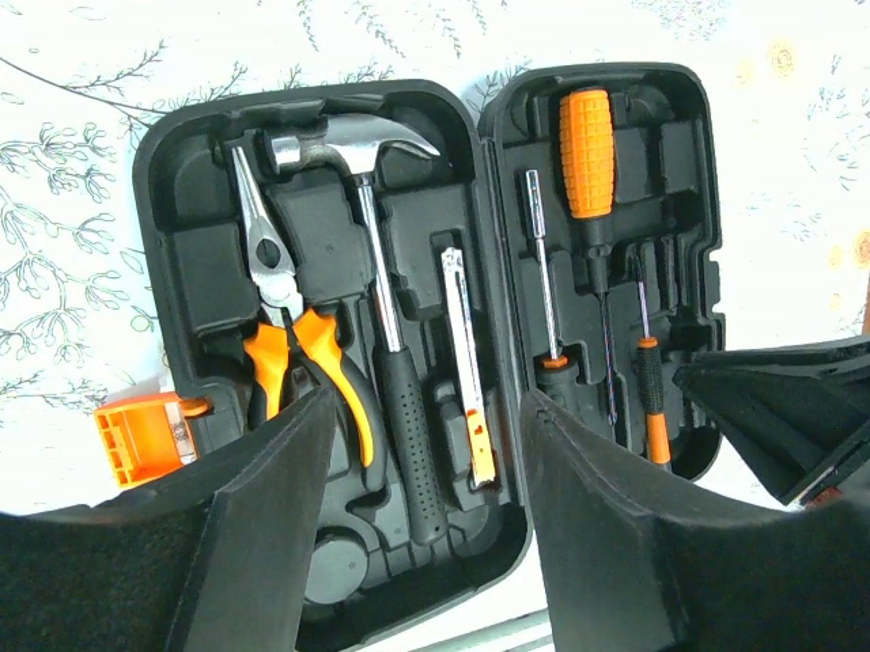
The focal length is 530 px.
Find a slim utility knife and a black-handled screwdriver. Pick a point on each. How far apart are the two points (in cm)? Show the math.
Slim utility knife: pixel (465, 367), depth ~ 25.8 cm
Black-handled screwdriver: pixel (544, 285), depth ~ 27.3 cm
Gap across the image ~ 5.8 cm
Depth gap = 27.3 - 25.8 = 1.5 cm
Total distance = sqrt(gap across the image**2 + depth gap**2) = sqrt(5.8**2 + 1.5**2) = 6.0 cm
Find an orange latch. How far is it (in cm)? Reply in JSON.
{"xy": [136, 446], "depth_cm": 22.0}
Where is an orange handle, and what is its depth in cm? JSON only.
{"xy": [587, 150], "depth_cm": 26.5}
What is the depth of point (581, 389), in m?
0.304
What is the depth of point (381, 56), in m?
0.245
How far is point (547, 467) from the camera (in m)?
0.116
